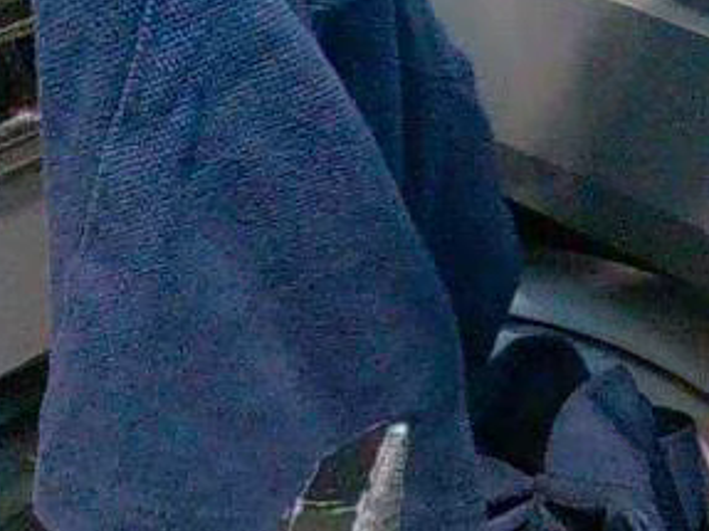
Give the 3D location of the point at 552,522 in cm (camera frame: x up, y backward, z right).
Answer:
(-8.6, -32.9, 6.6)

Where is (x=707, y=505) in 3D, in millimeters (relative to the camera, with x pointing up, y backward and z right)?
(-85, -343, 125)

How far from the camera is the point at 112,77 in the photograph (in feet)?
0.651

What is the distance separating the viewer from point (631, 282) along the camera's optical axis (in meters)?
0.389

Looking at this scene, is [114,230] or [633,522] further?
[633,522]

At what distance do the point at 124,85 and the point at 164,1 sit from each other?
0.058ft

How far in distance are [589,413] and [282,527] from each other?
0.294 meters

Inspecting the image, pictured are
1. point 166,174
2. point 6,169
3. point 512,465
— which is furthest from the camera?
point 512,465

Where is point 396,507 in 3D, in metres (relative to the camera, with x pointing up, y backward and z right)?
(-0.025, -0.102, 0.004)

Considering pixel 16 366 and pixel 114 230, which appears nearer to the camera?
pixel 114 230

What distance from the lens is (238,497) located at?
24.7 centimetres

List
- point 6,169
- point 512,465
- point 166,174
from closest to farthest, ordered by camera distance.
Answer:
1. point 166,174
2. point 6,169
3. point 512,465

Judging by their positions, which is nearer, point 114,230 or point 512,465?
point 114,230

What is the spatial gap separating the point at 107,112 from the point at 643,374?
0.835 feet

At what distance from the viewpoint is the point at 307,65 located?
0.205 metres

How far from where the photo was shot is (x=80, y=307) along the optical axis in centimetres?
21.7

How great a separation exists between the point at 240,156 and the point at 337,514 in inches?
5.17

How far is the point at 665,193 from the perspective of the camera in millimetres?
331

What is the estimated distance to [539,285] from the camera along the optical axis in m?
0.408

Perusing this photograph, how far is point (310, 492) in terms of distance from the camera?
0.300ft

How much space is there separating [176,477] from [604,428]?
7.00 inches

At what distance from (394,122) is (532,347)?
187 millimetres

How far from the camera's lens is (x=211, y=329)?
8.86 inches
